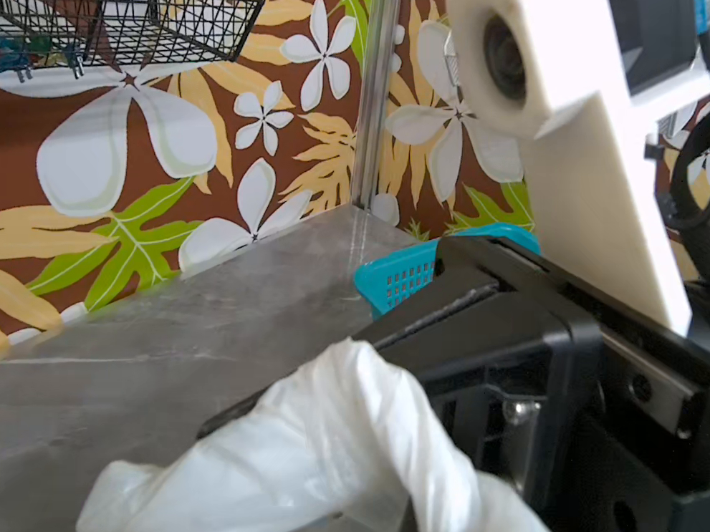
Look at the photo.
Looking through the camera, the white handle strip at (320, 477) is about 9.9 cm away.
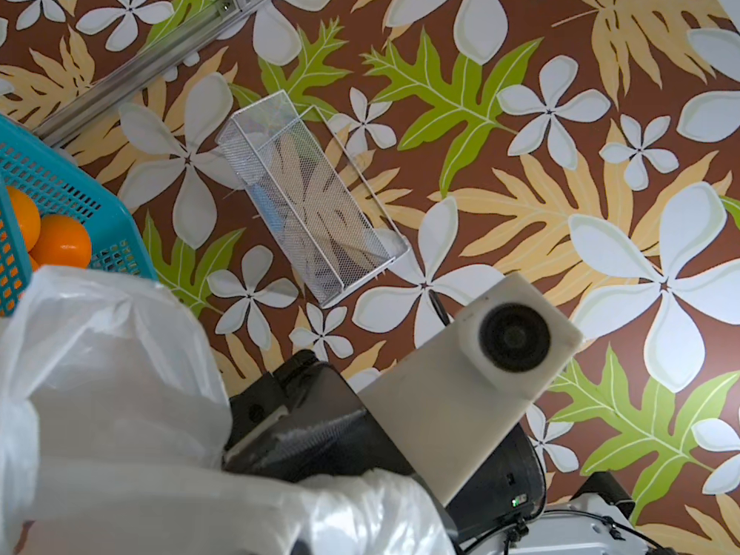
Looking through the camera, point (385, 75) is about 78.4 cm away.
